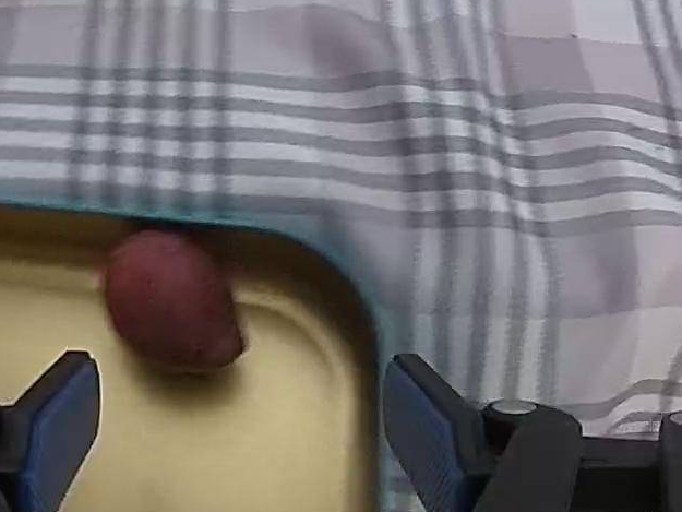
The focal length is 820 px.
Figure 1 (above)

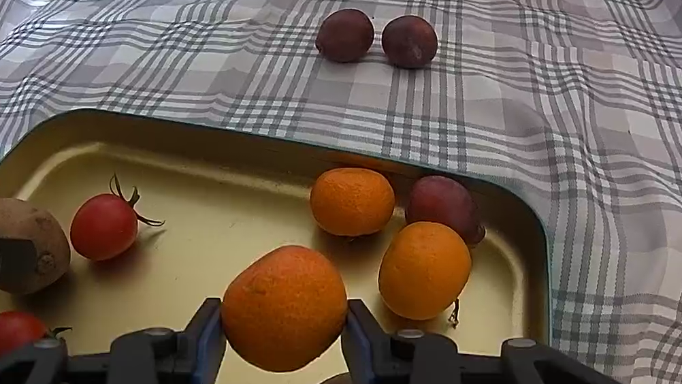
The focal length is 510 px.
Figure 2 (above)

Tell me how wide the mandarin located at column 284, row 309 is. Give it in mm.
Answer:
around 34 mm
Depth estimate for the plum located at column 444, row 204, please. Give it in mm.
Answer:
around 238 mm
